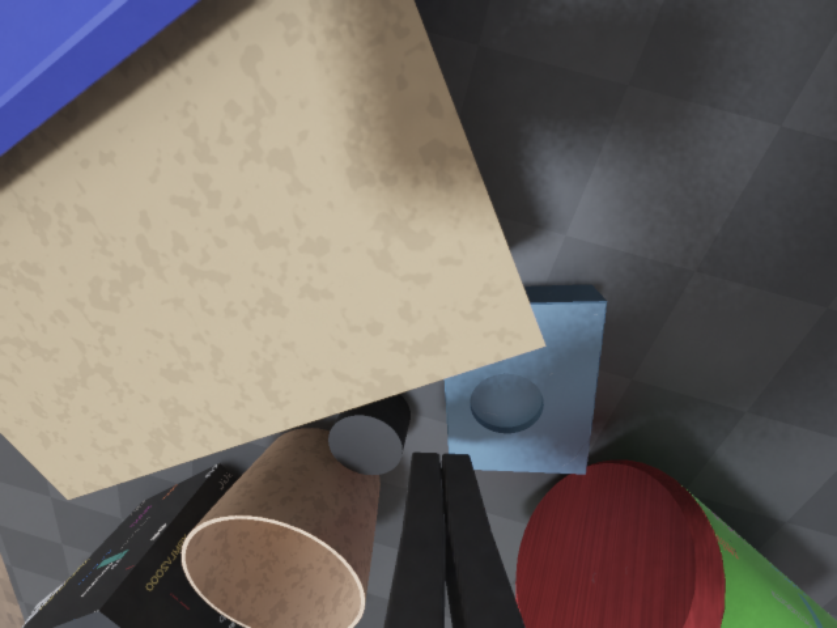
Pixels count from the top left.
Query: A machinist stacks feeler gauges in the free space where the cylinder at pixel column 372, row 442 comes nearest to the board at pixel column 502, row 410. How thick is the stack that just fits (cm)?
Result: 1.7 centimetres
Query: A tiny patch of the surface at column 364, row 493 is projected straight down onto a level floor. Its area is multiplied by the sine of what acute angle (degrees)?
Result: 7°
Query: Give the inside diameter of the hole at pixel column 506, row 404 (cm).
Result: 2.5 centimetres
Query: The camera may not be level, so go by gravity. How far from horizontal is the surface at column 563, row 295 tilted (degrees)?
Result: 90°
